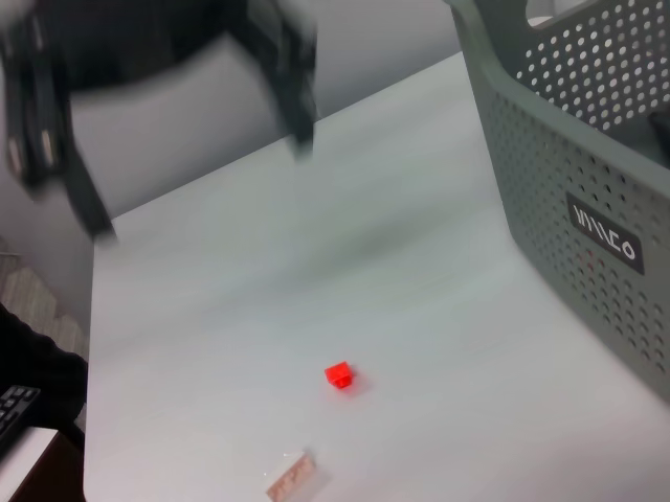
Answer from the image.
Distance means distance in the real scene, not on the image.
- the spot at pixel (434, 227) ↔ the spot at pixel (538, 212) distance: 6.0 in
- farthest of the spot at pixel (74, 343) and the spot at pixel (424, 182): the spot at pixel (74, 343)
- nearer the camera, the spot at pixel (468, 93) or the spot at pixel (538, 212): the spot at pixel (538, 212)
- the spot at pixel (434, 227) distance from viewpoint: 20.4 in
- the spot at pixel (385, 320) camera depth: 18.0 in
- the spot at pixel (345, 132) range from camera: 27.6 in
